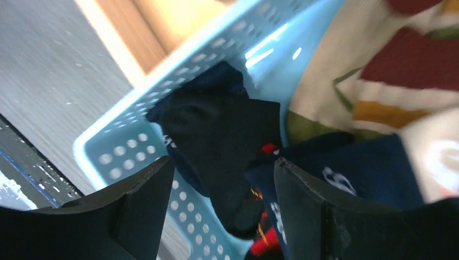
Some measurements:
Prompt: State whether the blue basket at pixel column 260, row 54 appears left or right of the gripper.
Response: Right.

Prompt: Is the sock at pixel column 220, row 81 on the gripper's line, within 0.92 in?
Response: Yep.

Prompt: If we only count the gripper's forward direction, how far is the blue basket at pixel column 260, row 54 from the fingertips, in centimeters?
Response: 8.9 cm.

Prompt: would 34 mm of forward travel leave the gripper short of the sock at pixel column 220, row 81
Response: Yep.

